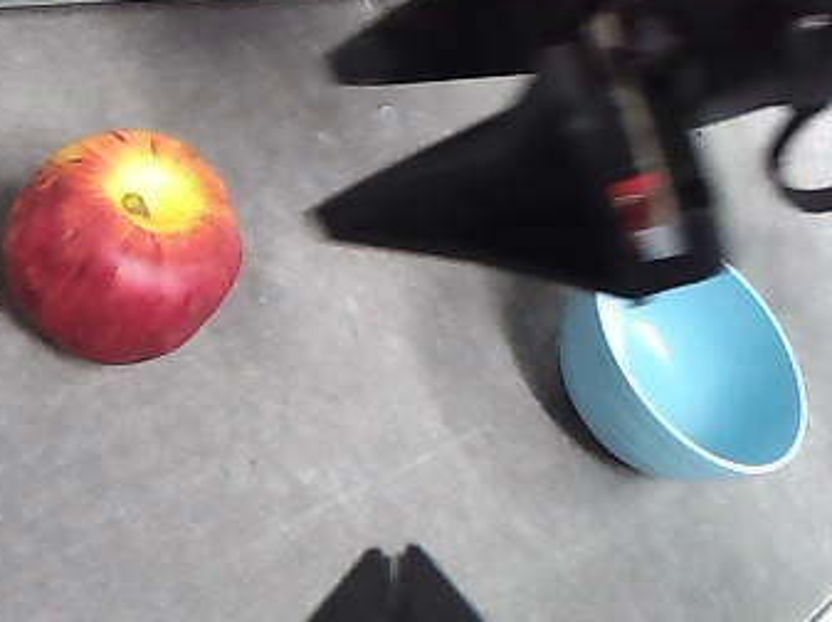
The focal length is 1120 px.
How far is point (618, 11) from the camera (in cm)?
28.0
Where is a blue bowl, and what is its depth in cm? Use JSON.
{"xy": [682, 378], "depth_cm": 54.0}
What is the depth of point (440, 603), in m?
0.104
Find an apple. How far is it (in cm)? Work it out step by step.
Location: (122, 238)
Endpoints: (38, 328), (204, 162)
Size in the image = √((204 - 38)² + (328 - 162)²) = 235 px
Actual size ≈ 7.6 cm
Distance = focal length × actual size / size in the image = 1120 × 7.6 / 235 = 36.2 cm
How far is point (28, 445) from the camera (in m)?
0.357
